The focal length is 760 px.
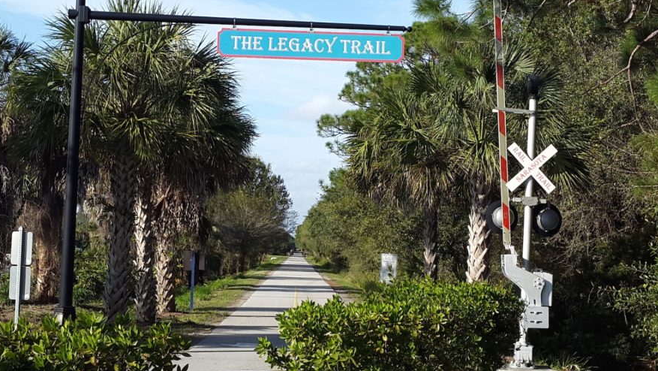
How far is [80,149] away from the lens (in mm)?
15777

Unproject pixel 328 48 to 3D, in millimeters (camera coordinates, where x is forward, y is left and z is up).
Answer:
(8408, 8, 1501)

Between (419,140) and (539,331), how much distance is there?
638cm

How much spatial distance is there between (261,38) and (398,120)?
30.9 ft

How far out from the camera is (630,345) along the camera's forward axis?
18.6 meters

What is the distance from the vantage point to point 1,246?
57.5 feet

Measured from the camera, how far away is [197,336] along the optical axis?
17.8 metres

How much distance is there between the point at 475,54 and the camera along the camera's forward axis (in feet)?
48.8

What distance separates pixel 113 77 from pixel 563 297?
12538 mm

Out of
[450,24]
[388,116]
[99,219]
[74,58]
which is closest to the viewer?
[74,58]

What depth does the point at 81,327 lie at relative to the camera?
15.6 feet

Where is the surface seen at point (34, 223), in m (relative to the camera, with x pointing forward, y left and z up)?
(22.52, 8.69, -1.12)

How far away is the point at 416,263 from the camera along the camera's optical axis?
2859cm

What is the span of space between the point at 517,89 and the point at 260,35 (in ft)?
28.9

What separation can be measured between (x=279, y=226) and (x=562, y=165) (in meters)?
53.1

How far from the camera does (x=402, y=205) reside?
21.3m

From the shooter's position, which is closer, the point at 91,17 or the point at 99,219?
the point at 91,17

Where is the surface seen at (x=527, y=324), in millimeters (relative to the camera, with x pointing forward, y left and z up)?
(10191, -2661, -1863)

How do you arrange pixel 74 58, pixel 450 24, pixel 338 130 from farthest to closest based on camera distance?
pixel 338 130
pixel 450 24
pixel 74 58

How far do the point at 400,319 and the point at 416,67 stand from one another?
11850 mm

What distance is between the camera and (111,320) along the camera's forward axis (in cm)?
1587

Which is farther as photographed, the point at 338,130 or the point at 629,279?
the point at 338,130

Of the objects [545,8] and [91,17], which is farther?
[545,8]
